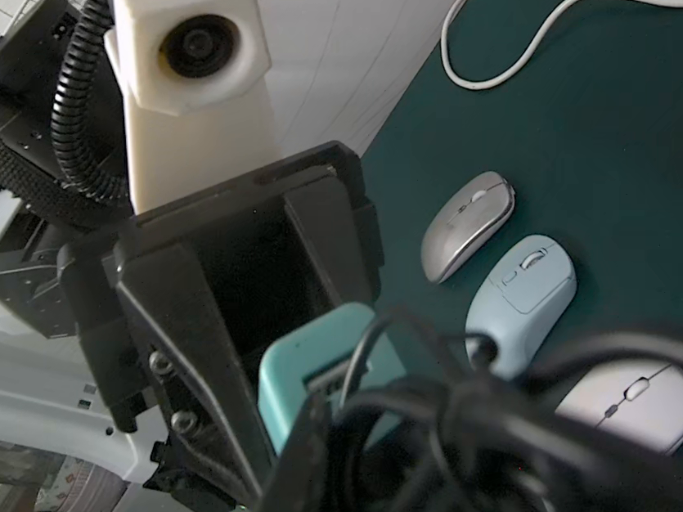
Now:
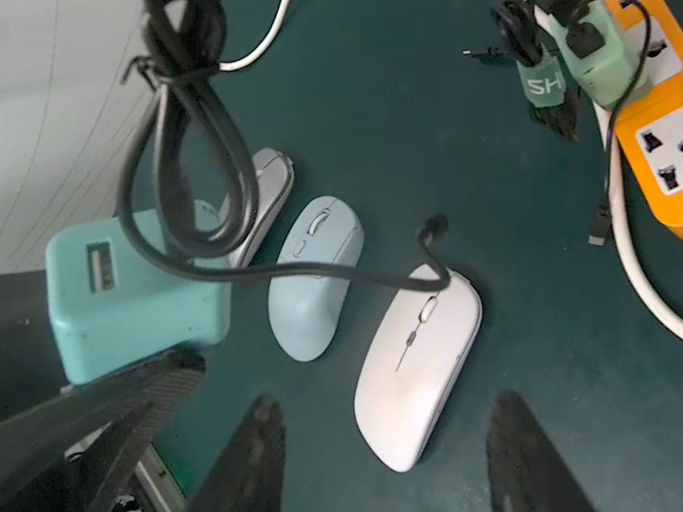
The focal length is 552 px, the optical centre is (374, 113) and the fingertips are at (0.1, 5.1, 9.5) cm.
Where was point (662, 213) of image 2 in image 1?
out of view
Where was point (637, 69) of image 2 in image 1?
out of view
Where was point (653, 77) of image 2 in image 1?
out of view
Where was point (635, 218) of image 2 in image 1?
out of view
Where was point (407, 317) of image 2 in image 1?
[611, 388]
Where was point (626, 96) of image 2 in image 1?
out of view
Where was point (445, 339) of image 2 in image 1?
[651, 426]
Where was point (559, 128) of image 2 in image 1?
out of view
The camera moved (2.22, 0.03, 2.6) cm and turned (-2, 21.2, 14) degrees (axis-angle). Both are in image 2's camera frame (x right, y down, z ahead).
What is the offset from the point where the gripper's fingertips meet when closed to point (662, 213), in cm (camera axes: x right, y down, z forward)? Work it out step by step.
Same point in image 1: out of view, so can't triangulate
Estimated depth ≈ 26.1 cm
Right of the camera ≈ 13.6 cm
Down from the camera ≈ 4.4 cm
From the fingertips = (right, down, depth) - fingertips = (13.6, 4.4, 26.1) - (0.1, 5.1, 9.5) = (13.5, -0.7, 16.6) cm
Between the fingers? no
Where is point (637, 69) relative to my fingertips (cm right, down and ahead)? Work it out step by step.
Same point in image 1: out of view, so can't triangulate
Estimated depth ≈ 26.3 cm
Right of the camera ≈ 12.5 cm
Down from the camera ≈ -1.9 cm
From the fingertips = (right, down, depth) - fingertips = (12.5, -1.9, 26.3) - (0.1, 5.1, 9.5) = (12.4, -7.0, 16.8) cm
Between the fingers? no
